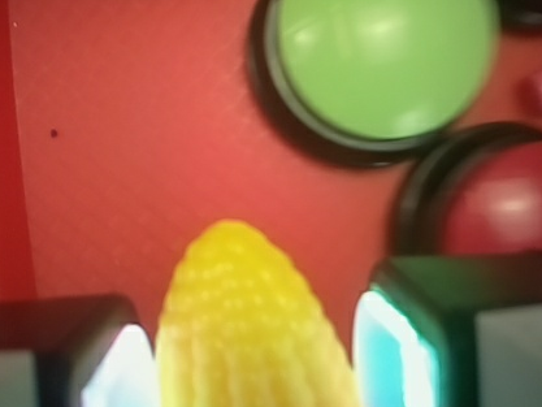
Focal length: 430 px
Q1. Can you tell how far the point at 121,73 is from the camera?
A) 15.8 centimeters
B) 10.6 centimeters
A1. A

Q2. If you stretched a string from the point at 514,115 straight to the point at 443,3, how long would it be?
A) 6.6 centimeters
B) 12.4 centimeters
C) 23.1 centimeters
A2. A

Q3. I want to know how far the point at 514,115 is from the camera.
A) 17.0 centimeters
B) 26.6 centimeters
A3. A

Q4. Work out how far the point at 386,56 is from the point at 121,73.
A) 16.6 centimeters
B) 28.4 centimeters
C) 9.7 centimeters
D) 48.5 centimeters
A4. C

